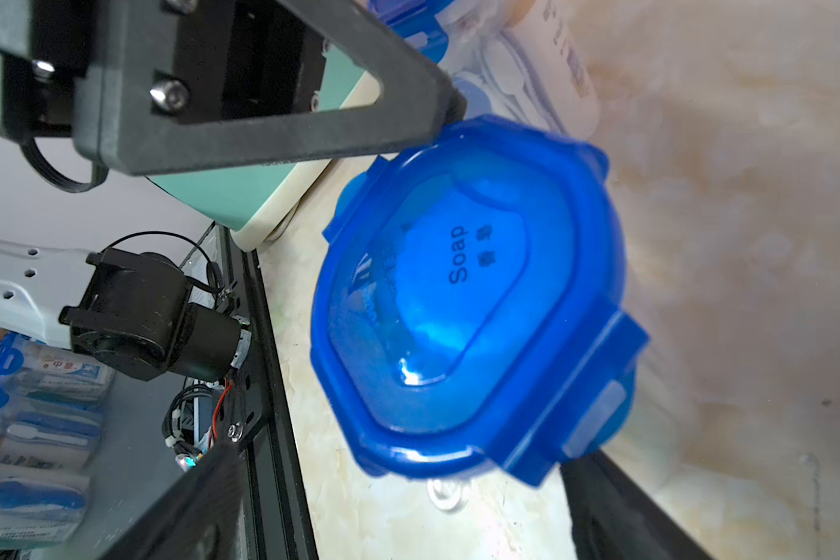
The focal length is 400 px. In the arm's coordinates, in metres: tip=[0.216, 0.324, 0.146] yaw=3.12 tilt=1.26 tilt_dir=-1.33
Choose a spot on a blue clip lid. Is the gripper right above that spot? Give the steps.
Blue clip lid: at (468, 311)
Going straight down, the gripper lands at: (402, 462)
Error right in the image ≈ 0.029 m
Error up in the image ≈ 0.022 m
Image right, in the arm's axes = (cos(yaw), sin(yaw)) = (cos(3.12), sin(3.12)) = (-1.000, 0.022)
Image up, in the arm's axes = (-sin(yaw), cos(yaw)) = (-0.022, -1.000)
Move = error right · image right + error up · image up = 0.029 · (-1.000, 0.022) + 0.022 · (-0.022, -1.000) = (-0.029, -0.021) m
New position = tip + move = (0.216, 0.324) + (-0.029, -0.021) = (0.187, 0.303) m
Distance to move = √((-0.029)² + (-0.021)²) = 0.036 m
Lined up (within 0.02 m)? 0.036 ≥ 0.02, so no
